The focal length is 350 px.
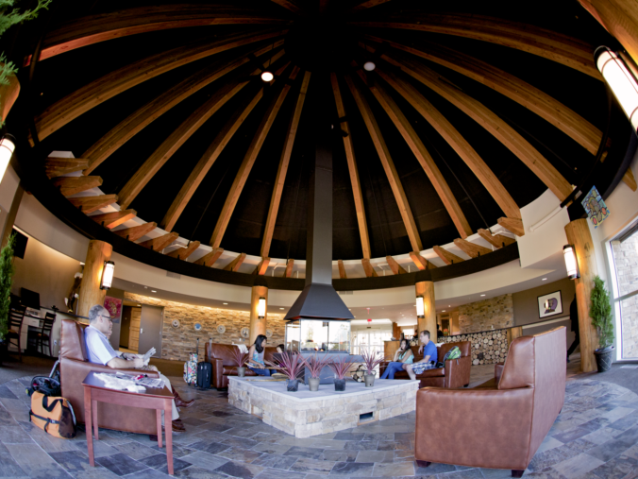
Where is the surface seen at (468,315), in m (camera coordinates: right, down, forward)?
(4.88, 2.46, 11.61)

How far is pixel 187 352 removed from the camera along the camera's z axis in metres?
11.8

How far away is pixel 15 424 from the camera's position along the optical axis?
8.52 ft

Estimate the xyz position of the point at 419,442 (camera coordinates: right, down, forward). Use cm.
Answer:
(67, 135, 236)

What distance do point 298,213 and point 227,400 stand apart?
5.79m

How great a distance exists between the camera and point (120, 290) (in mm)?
11055

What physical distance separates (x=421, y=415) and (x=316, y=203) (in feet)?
15.7

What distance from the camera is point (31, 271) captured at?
773 cm

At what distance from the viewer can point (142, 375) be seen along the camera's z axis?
9.59ft

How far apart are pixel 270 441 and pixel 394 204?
24.1ft

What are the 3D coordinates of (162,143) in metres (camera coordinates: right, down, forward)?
(-3.18, -1.96, 7.12)

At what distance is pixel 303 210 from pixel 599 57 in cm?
764

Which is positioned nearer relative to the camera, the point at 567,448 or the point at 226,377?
the point at 567,448

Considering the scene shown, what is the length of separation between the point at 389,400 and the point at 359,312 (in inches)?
301

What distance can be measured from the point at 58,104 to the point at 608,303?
852 cm

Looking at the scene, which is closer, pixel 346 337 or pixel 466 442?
pixel 466 442

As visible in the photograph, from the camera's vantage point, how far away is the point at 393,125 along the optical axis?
26.4 feet

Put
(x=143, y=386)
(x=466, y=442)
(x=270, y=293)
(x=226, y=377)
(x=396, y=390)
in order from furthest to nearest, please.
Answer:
(x=270, y=293)
(x=226, y=377)
(x=396, y=390)
(x=143, y=386)
(x=466, y=442)

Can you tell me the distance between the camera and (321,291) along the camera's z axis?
628 centimetres

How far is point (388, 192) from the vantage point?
9.26m

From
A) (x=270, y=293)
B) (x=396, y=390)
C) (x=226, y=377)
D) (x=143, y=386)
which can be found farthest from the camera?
(x=270, y=293)

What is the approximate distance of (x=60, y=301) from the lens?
8.81m

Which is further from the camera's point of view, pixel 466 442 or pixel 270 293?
pixel 270 293
